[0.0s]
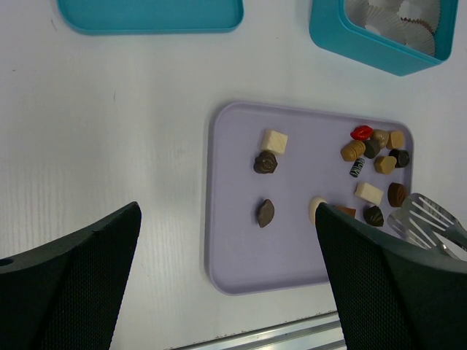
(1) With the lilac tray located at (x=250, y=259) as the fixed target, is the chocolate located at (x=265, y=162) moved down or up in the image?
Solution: Down.
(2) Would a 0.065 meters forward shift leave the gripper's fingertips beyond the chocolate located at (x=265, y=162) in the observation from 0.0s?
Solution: No.
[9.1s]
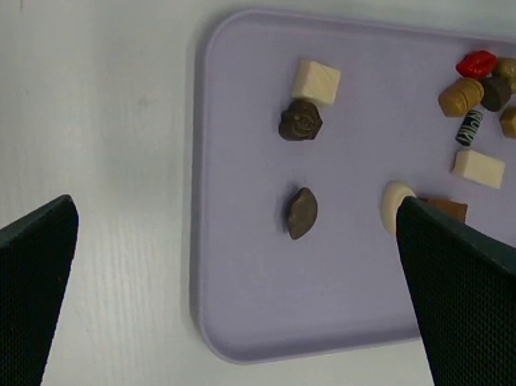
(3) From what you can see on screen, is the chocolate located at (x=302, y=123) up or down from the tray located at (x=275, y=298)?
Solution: Up.
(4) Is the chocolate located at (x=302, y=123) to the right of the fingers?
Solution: Yes.
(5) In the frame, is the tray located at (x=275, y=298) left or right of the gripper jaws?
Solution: Right.
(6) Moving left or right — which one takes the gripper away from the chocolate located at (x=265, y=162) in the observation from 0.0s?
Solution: Left.
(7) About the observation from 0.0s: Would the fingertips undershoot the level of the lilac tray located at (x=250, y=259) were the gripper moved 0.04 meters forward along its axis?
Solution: Yes.
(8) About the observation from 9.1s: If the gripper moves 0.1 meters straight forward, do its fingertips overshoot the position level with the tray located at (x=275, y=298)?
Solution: Yes.
